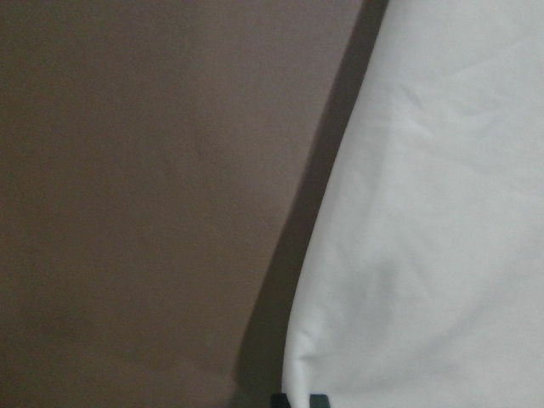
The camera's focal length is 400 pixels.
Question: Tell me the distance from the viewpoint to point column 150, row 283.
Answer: 15.4 cm from the camera.

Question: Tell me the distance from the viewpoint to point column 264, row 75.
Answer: 15.2 cm from the camera.

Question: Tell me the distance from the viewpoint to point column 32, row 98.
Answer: 14.5 cm from the camera.

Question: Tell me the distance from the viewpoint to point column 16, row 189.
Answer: 14.7 cm from the camera.

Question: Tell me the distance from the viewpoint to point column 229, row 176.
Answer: 15.4 cm from the camera.

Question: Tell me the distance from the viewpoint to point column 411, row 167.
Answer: 15.8 cm from the camera.

